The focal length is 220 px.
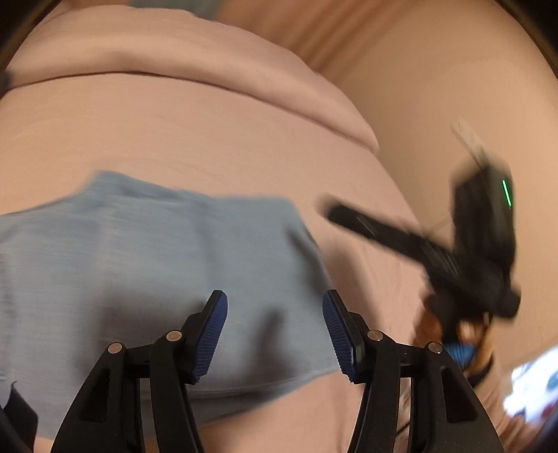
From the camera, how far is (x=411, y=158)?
0.93 meters

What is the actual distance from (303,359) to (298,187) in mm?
219

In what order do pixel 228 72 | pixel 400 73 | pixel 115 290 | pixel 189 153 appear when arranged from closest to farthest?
pixel 115 290 < pixel 189 153 < pixel 228 72 < pixel 400 73

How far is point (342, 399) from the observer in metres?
0.16

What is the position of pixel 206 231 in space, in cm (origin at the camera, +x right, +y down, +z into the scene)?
(-6.3, -0.6, 18.0)

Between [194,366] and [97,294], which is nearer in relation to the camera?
[194,366]

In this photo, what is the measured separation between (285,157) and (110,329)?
1.045 ft

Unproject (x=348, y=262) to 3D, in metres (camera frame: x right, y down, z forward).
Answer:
(0.090, 0.032, 0.269)

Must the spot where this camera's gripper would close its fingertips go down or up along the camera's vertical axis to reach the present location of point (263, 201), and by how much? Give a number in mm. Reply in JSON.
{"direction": "up", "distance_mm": 76}

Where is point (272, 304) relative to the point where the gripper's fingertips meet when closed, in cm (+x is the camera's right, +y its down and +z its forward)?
(-0.6, 2.2, 4.8)

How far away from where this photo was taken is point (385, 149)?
1.02 metres

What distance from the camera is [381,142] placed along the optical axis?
1.04 meters

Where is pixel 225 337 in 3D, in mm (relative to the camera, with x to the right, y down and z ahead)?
(-39, 72, 143)

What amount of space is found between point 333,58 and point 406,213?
45.57 inches

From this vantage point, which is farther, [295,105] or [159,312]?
[295,105]

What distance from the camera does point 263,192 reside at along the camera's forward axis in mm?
253

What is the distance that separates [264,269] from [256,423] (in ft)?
0.43

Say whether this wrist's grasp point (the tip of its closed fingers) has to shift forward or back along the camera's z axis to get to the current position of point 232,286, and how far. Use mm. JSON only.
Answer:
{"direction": "forward", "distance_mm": 37}

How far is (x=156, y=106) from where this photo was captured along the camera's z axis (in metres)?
0.23

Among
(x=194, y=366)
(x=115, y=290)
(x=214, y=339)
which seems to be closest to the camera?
(x=194, y=366)

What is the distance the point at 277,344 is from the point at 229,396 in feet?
0.19

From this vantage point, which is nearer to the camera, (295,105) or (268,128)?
(268,128)

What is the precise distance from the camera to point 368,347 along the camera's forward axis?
7.0 centimetres

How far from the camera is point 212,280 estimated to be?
16.1cm

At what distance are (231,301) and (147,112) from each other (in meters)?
0.27

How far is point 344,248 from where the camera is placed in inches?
11.06

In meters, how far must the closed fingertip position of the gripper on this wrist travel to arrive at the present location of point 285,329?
0.06
